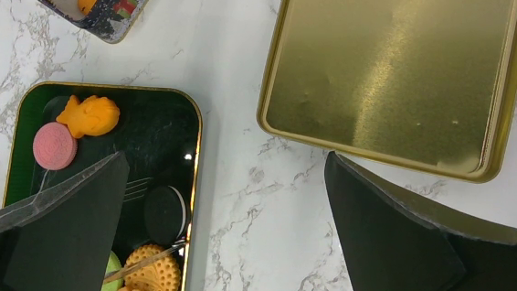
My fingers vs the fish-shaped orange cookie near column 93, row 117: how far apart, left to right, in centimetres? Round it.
Left 12 centimetres.
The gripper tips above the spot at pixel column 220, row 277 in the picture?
Yes.
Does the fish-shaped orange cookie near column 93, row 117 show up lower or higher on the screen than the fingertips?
Higher.
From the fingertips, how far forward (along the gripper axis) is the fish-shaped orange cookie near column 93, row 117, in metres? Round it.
Approx. 0.12 metres.
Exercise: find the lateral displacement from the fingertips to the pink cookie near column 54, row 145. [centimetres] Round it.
Left 16 centimetres.
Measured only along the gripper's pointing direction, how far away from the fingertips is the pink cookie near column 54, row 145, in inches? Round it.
Approx. 4 inches.
